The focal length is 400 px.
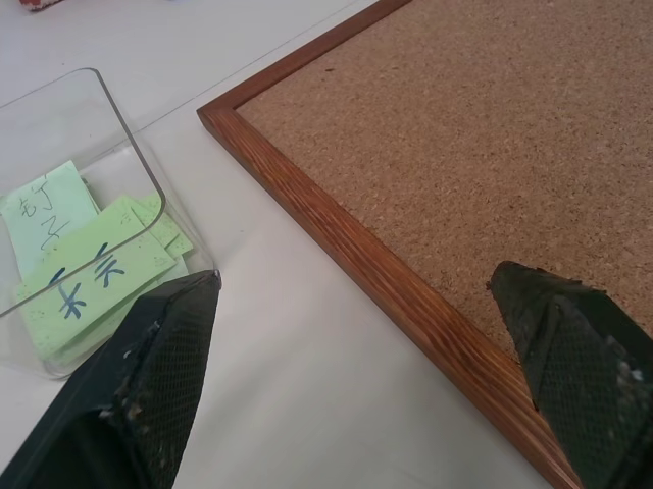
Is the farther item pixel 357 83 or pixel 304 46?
pixel 304 46

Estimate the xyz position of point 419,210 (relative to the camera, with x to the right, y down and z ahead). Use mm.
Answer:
(44, -18, 191)

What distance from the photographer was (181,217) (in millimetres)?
228

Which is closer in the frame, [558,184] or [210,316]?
[210,316]

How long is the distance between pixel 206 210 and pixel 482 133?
0.16m

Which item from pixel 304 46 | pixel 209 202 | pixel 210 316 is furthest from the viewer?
pixel 304 46

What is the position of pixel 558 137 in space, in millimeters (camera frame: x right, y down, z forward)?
(116, -56, 200)

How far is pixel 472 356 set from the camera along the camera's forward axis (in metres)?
0.15

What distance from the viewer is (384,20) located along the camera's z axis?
29.1cm

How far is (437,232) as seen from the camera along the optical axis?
0.18 m

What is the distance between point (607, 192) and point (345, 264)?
0.399 feet

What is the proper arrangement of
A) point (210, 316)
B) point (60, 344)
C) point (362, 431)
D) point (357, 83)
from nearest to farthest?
point (210, 316), point (362, 431), point (60, 344), point (357, 83)

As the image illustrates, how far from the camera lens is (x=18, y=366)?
0.17 metres

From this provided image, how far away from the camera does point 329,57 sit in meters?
0.28

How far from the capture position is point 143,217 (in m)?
0.22

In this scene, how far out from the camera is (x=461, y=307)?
0.16 metres

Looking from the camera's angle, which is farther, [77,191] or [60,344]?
[77,191]

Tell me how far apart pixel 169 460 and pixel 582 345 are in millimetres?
74

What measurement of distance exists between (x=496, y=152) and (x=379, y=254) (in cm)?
8.3

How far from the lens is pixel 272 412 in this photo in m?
0.16

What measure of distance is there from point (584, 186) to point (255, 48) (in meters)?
0.26

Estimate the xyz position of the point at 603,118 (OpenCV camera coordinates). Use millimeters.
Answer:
(140, -66, 201)

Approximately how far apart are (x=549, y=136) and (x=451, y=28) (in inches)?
4.72
